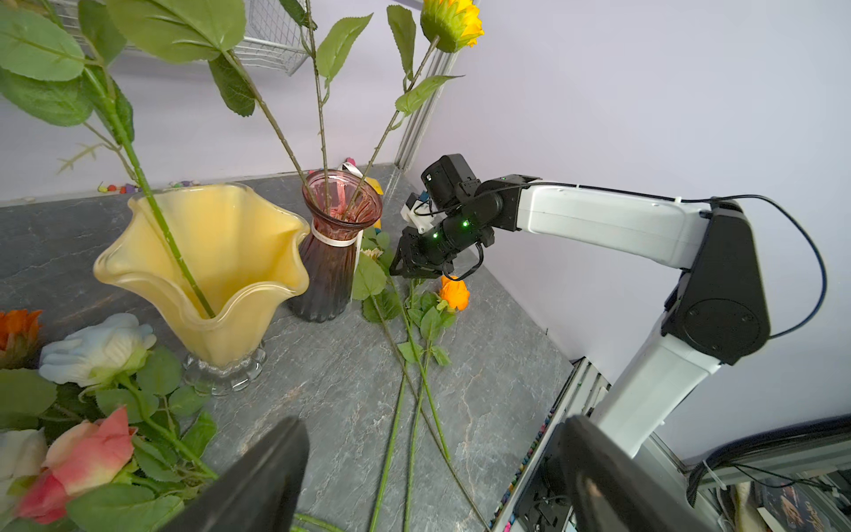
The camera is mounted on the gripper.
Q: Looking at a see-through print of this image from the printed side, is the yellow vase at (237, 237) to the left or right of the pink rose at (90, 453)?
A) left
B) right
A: B
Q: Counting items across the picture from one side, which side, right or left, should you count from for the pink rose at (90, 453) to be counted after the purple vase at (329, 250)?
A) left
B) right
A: B
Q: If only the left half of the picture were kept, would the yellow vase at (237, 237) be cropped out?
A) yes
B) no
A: B
